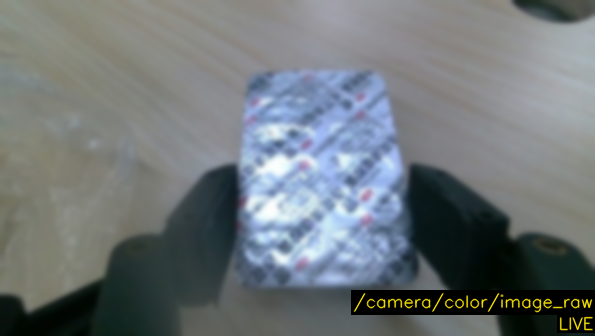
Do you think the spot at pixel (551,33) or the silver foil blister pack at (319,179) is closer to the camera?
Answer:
The silver foil blister pack at (319,179) is closest.
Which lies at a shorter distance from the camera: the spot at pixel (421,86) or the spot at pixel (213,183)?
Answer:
The spot at pixel (213,183) is closer.
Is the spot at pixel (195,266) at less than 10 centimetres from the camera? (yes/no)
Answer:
yes
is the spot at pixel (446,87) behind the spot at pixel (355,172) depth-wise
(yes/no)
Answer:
yes
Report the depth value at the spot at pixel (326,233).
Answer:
The depth is 8.9 centimetres.
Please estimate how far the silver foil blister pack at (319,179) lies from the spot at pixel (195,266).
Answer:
I get 4.4 centimetres.
